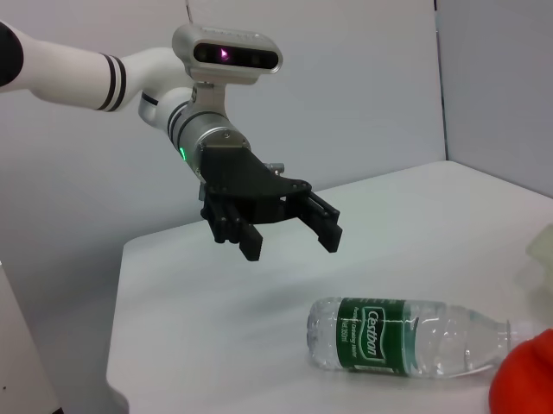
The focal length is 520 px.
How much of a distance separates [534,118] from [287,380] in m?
0.499

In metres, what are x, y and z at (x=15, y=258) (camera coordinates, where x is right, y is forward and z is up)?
(-0.434, 0.861, -0.082)

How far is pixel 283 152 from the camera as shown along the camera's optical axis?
904 millimetres

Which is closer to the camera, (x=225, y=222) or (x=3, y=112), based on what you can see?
(x=225, y=222)

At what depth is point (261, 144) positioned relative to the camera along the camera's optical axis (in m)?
0.893

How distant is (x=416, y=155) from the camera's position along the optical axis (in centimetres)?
95.3

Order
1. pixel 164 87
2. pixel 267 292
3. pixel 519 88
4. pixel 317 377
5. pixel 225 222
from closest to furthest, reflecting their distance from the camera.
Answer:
pixel 225 222
pixel 317 377
pixel 164 87
pixel 267 292
pixel 519 88

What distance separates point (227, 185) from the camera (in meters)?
0.428

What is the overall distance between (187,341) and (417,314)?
0.250 meters

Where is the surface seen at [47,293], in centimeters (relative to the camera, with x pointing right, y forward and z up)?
(-39.7, 89.3, -14.5)

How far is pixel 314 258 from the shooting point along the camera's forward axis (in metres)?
0.688

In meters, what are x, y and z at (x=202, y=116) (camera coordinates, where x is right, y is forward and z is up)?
(-0.076, 0.499, 0.087)

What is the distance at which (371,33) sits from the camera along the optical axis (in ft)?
2.843

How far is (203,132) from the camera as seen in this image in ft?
1.580

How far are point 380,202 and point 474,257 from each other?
241 millimetres

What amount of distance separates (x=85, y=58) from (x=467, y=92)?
1.978ft

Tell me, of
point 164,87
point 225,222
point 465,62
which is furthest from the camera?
point 465,62

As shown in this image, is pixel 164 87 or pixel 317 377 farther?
pixel 164 87

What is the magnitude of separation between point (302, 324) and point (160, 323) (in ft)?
0.566

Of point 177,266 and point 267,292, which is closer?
point 267,292

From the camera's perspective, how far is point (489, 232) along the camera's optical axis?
66.6 cm

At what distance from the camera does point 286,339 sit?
0.528 meters

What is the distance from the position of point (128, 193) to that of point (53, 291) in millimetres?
212
